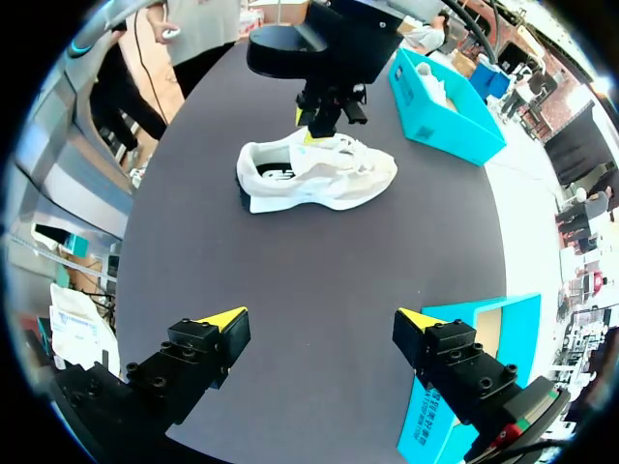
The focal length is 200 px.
[request] Quick one: the spot at (460, 280) nearer the lens than the spot at (363, 369)?
[reply] no
[request] Which would the camera see as farther away: the spot at (195, 307) or the spot at (259, 140)?
[reply] The spot at (259, 140) lies farther out.
[request] Range to the spot at (225, 268) (millimetres)?
[reply] That's 316 mm.
[request] What is the direct line distance between the spot at (259, 140) and the spot at (225, 268) (millimetres)?
[reply] Close to 274 mm.
[request] Looking at this photo, what's the depth of the spot at (273, 160) (millimetres)?
[reply] The camera is 326 mm from the spot at (273, 160).
